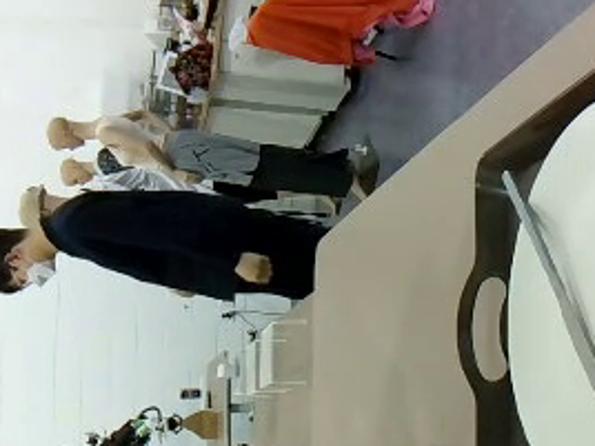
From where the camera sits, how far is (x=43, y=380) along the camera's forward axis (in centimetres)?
437.3

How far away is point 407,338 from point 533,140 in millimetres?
368

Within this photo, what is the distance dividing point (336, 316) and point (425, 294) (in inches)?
14.96

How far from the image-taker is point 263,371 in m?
2.601

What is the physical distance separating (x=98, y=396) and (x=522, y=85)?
4143 mm

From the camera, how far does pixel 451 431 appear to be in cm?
74.3

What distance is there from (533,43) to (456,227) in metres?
1.868

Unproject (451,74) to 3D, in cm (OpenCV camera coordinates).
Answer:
(59.7, -59.8, 312.2)

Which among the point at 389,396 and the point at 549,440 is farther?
the point at 389,396

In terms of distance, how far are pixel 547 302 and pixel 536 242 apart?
0.144ft

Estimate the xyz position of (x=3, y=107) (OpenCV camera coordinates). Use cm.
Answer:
(-174.7, -72.2, 457.4)

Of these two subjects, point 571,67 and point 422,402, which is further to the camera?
point 422,402

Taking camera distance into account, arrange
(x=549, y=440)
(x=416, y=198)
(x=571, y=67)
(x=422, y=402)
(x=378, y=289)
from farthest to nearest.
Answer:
(x=378, y=289)
(x=416, y=198)
(x=422, y=402)
(x=571, y=67)
(x=549, y=440)

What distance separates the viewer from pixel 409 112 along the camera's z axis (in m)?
3.591

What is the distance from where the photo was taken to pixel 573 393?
50.7 cm

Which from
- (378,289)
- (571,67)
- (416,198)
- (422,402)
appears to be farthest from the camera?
(378,289)

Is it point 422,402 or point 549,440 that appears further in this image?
point 422,402

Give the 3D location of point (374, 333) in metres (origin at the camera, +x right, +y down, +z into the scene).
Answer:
(0.098, 0.142, 1.022)

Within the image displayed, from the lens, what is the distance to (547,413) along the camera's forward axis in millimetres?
530

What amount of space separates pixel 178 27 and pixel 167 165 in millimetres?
895

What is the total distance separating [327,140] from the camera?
481.7cm

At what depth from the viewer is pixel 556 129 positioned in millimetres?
562

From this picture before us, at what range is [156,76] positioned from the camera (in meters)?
4.497
